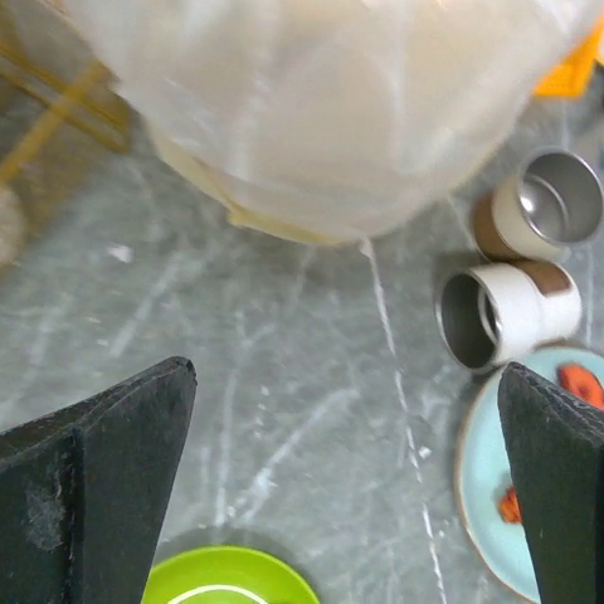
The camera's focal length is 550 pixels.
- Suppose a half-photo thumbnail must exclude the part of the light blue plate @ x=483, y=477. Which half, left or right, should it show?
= left
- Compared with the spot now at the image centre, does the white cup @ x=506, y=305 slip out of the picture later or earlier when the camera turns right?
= later
